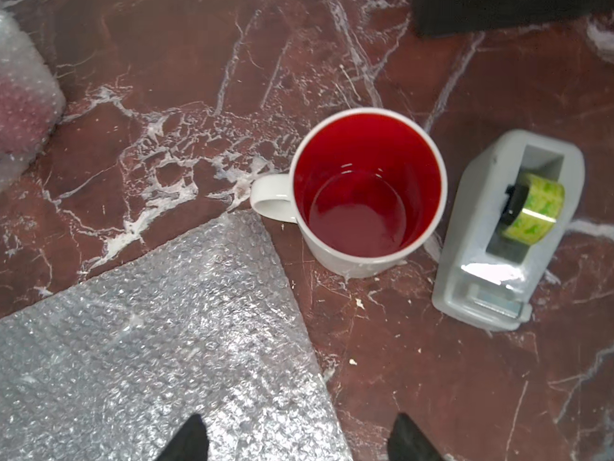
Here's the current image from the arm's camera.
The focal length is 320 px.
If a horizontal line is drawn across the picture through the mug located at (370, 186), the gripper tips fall below it.
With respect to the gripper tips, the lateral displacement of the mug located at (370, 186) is 0.056 meters right.
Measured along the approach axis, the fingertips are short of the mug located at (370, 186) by 0.181 meters.
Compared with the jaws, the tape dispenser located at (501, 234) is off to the right.
